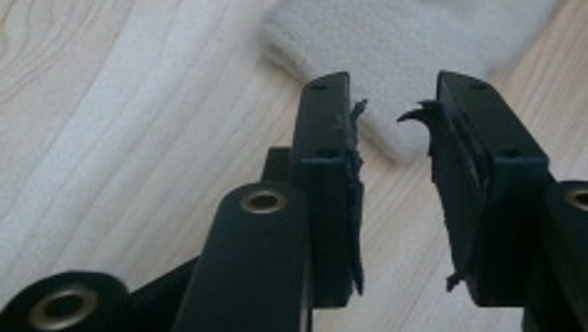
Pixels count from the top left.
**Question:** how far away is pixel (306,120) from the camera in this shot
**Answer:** 9.4 centimetres.

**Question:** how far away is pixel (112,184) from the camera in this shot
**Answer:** 18.2 centimetres.

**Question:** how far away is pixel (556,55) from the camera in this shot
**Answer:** 21.0 centimetres.

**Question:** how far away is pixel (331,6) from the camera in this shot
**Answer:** 18.6 centimetres.

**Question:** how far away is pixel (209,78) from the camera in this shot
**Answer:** 19.5 centimetres.

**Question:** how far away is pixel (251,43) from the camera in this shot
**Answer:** 20.1 centimetres.

